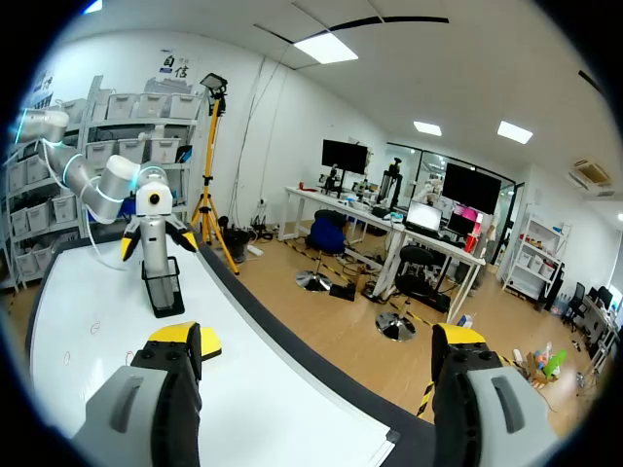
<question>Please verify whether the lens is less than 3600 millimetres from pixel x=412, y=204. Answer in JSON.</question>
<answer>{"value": true}</answer>
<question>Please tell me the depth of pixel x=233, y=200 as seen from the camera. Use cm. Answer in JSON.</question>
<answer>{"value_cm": 266.2}</answer>
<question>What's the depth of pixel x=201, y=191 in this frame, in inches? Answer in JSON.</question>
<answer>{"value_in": 87.1}</answer>
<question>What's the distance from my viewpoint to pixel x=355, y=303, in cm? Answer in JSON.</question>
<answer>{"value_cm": 181.2}</answer>
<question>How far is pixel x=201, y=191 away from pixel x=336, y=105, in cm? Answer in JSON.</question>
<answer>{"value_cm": 295.3}</answer>
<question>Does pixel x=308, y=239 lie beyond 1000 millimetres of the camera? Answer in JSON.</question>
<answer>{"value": true}</answer>
